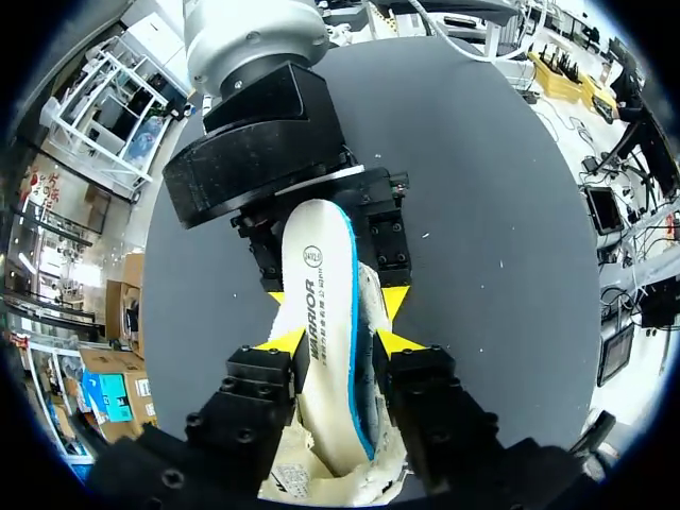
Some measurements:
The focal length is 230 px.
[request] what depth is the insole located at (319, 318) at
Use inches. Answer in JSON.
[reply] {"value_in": 4.7}
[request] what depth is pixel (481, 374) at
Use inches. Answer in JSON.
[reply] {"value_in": 5.6}
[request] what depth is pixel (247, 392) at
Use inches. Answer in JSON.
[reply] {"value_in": 2.4}
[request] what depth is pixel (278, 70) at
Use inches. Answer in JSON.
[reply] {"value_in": 3.0}
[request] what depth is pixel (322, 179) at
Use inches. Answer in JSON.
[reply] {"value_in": 4.7}
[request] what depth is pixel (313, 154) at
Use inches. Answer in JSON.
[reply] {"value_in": 3.5}
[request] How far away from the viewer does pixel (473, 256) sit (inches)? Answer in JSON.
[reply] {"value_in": 6.7}
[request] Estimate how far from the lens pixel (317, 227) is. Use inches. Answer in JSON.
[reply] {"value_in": 4.7}
